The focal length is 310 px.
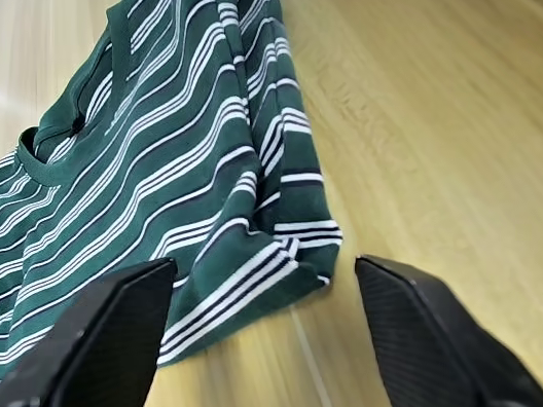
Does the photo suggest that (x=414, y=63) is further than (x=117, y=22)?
No

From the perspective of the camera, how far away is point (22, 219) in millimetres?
239

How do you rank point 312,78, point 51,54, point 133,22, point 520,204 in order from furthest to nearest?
point 51,54
point 133,22
point 312,78
point 520,204

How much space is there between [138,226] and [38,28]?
369mm

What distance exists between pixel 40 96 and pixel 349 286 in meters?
0.357

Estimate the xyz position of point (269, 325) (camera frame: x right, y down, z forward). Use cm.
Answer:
(-0.1, 4.4, 10.9)

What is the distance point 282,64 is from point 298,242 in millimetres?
74

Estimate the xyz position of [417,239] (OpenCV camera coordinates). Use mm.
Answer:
(44, 11, 97)

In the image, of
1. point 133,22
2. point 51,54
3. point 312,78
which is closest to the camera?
point 312,78

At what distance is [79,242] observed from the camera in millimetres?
189

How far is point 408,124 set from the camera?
10.8cm

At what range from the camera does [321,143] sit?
0.390ft

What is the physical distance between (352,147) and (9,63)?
50.0 cm

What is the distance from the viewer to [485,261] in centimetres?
8.8

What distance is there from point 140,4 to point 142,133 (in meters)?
0.104

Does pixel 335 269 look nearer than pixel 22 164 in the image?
Yes

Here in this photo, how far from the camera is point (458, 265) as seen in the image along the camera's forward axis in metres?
0.090

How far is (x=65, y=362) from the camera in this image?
4.9cm

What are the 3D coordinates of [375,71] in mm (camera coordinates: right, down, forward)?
(37, -47, 119)

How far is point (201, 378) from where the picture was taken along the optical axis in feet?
0.392

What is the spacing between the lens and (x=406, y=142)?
0.107 metres

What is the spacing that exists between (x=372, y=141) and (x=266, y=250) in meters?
0.053

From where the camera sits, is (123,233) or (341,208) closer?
(341,208)
